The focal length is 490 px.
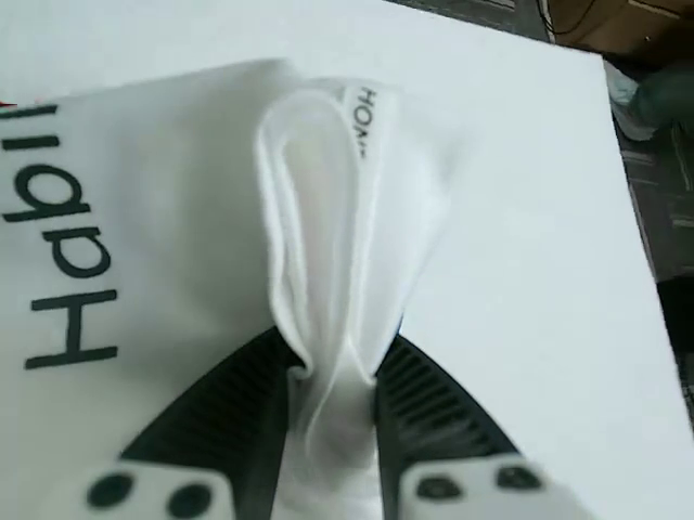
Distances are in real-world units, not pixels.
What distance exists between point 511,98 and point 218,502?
0.314 meters

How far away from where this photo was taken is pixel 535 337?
0.281 meters

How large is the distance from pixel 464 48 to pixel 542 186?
0.103 m

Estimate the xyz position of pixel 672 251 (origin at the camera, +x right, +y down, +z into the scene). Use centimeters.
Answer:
(95.2, -2.6, 147.9)

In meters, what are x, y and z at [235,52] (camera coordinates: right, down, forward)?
(-0.064, -0.110, 0.259)

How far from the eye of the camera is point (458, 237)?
0.919ft

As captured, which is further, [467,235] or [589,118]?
[589,118]

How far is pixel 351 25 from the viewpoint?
0.953ft

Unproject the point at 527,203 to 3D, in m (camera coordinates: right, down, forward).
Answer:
(0.106, -0.036, 0.305)

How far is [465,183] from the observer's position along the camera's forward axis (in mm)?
292

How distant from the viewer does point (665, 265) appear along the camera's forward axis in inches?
57.10

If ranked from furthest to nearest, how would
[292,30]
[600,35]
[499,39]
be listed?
[600,35] > [499,39] > [292,30]

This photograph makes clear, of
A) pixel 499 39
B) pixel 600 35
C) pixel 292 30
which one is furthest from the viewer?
pixel 600 35

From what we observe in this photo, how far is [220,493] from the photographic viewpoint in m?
0.073

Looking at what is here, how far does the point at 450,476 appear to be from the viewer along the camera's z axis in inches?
3.04

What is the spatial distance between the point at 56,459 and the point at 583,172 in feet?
1.103

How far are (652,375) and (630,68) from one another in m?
1.613

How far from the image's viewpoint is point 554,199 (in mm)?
316

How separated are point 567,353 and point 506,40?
0.214 m

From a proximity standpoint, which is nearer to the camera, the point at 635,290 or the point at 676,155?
the point at 635,290

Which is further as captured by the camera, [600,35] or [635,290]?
[600,35]

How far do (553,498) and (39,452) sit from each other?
0.183 metres

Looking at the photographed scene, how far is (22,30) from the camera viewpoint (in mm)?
221
